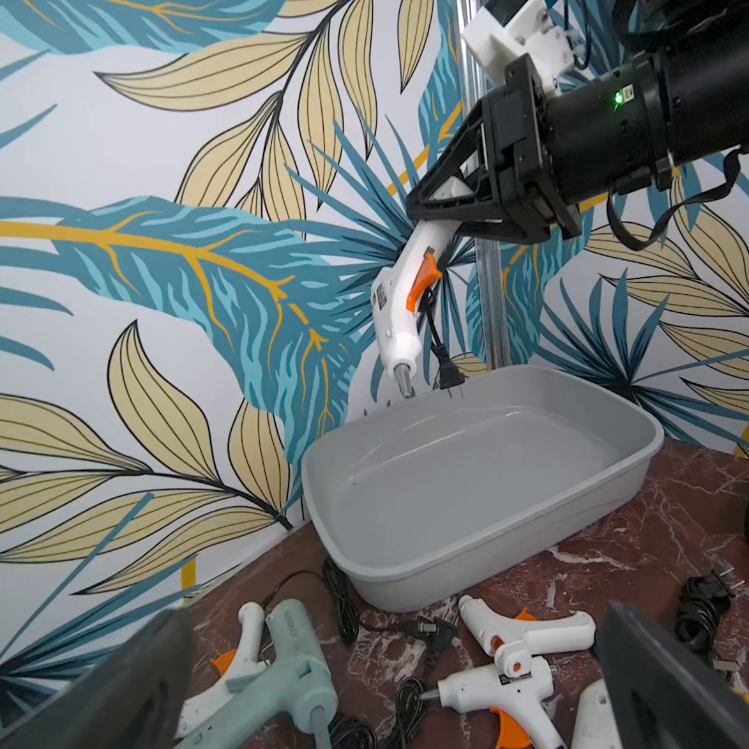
Suppose a coordinate system puts the pale grey glue gun located at <292, 688> at a lower x than the orange trigger located at <513, 738>. Toward which image side, left or right, does x increase?
right

Looking at a transparency of this image from its reverse side, is the orange trigger located at <513, 738> to the right or left?
left

